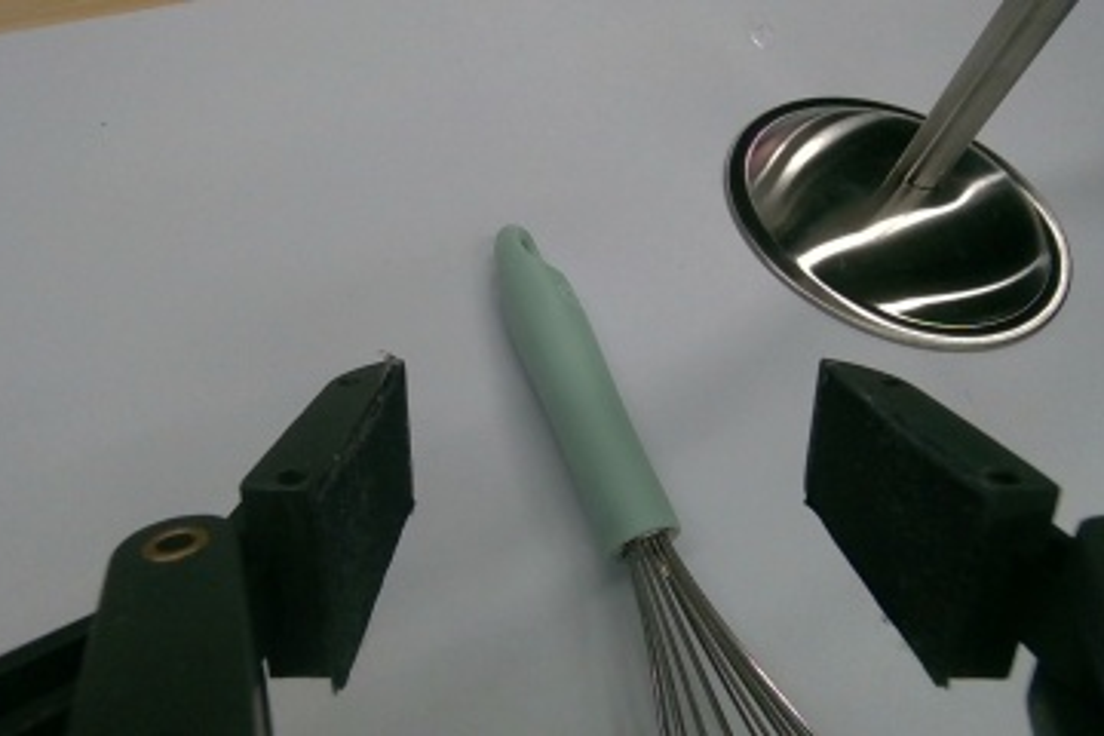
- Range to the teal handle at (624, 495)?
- 17.7 centimeters.
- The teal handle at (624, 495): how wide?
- 2.1 centimeters.
